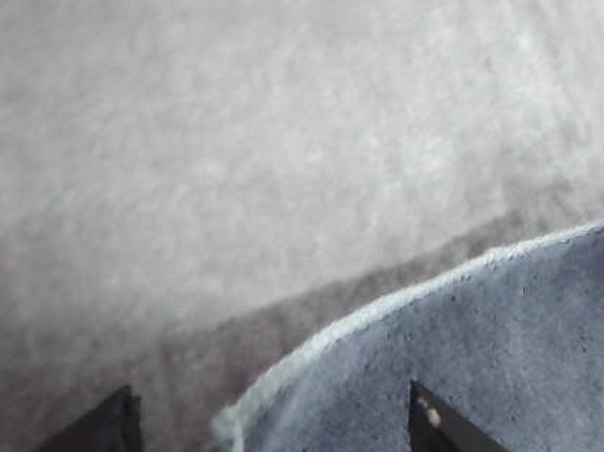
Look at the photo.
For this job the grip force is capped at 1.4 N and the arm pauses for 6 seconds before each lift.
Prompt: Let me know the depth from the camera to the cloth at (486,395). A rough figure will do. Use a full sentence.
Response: The depth of the cloth at (486,395) is 8 inches.

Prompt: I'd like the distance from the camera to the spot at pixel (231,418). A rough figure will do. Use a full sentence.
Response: The distance between the lens and the spot at pixel (231,418) is 5 inches.

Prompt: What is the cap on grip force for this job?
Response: 1.4 N

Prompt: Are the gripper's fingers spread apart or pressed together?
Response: They are spread apart.

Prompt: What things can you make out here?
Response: I can see a blue-grey cloth with a pale edge, a greyish fuzzy surface under it, and two dark gripper fingertips.

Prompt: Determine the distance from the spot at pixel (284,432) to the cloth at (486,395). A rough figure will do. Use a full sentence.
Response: The distance from the spot at pixel (284,432) to the cloth at (486,395) is 3 inches.

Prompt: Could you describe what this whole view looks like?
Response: A blue-grey piece of fabric with a pale stitched edge fills the lower right, resting on a fuzzy greyish surface. The tips of two dark gripper fingers poke in at the bottom, and the picture is rather soft and blurry.

